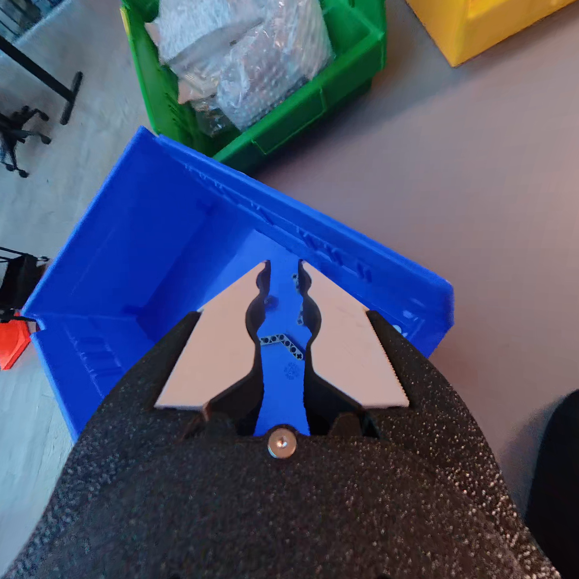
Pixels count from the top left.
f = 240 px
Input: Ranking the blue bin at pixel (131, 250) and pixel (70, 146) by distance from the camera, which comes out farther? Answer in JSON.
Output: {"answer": "pixel (70, 146)"}
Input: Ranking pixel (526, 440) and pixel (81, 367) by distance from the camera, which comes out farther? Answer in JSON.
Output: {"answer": "pixel (81, 367)"}
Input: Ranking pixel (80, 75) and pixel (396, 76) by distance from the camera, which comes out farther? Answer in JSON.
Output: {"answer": "pixel (80, 75)"}
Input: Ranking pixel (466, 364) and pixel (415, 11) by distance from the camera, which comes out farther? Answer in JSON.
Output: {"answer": "pixel (415, 11)"}
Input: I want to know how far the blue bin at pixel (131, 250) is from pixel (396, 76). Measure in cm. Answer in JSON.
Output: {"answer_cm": 33.5}
